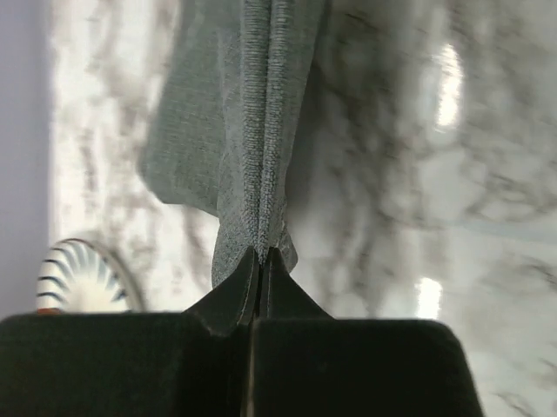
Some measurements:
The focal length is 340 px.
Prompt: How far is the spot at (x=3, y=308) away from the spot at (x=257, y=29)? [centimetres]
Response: 47.0 cm

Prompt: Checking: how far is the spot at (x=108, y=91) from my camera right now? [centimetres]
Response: 35.7 cm

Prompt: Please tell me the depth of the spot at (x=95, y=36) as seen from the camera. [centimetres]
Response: 36.2 cm

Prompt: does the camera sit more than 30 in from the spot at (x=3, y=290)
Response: No

